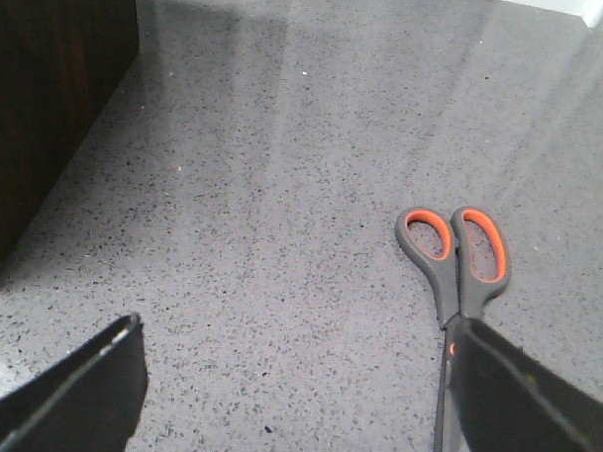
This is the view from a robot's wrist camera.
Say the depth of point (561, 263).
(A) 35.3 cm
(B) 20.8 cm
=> A
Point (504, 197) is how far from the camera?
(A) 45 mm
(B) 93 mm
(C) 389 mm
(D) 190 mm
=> C
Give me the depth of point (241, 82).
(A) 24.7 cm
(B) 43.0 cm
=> B
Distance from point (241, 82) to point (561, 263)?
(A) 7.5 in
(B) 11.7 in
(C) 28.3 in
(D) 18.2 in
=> B
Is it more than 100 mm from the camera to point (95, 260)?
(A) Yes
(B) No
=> A
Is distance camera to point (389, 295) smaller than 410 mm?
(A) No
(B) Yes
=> B
